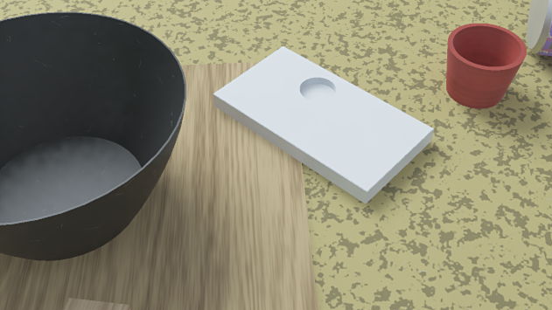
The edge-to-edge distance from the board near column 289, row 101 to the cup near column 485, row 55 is 1.9 inches.
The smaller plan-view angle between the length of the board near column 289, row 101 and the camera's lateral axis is 42 degrees.
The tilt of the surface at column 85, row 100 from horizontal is 63 degrees.
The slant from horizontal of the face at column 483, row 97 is 81 degrees.
